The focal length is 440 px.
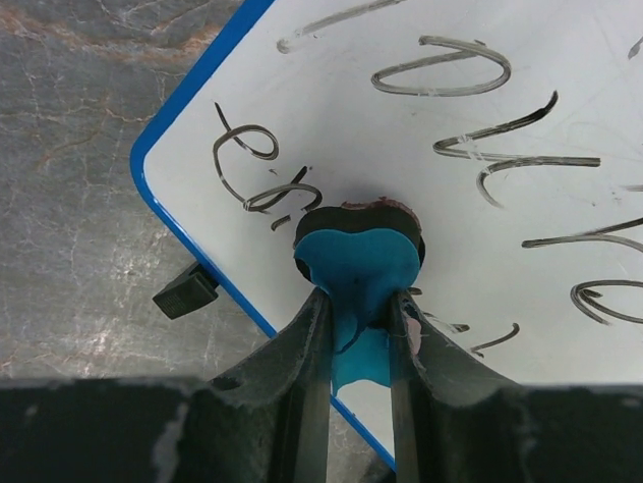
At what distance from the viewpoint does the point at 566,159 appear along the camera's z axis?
11.8cm

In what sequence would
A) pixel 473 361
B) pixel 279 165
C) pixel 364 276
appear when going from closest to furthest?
1. pixel 473 361
2. pixel 364 276
3. pixel 279 165

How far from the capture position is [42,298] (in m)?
0.203

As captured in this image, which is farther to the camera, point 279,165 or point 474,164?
point 279,165

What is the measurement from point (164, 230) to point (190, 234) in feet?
0.131

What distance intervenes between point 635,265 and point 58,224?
22.3 centimetres

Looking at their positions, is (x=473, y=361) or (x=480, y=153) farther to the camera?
(x=480, y=153)

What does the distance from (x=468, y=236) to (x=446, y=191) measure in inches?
0.67

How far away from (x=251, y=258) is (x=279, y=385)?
102 mm

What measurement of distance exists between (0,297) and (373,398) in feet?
0.545

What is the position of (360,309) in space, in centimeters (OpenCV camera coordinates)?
(1.2, 2.0, 12.9)

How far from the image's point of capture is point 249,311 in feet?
0.621

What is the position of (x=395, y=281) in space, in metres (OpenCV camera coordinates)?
(0.021, 0.012, 0.125)

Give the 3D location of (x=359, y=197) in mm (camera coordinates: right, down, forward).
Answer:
(13, -15, 147)

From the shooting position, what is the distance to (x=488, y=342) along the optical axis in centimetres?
15.4

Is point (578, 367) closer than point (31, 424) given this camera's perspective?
No

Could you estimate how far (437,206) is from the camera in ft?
0.458

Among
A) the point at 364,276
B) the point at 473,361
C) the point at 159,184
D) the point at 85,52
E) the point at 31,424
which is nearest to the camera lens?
the point at 31,424

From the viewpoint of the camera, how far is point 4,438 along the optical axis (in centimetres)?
3.3

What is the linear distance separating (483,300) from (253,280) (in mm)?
89

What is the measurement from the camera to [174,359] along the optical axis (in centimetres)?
21.5

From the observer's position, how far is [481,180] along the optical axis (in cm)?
13.1

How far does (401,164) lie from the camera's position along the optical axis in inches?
5.44
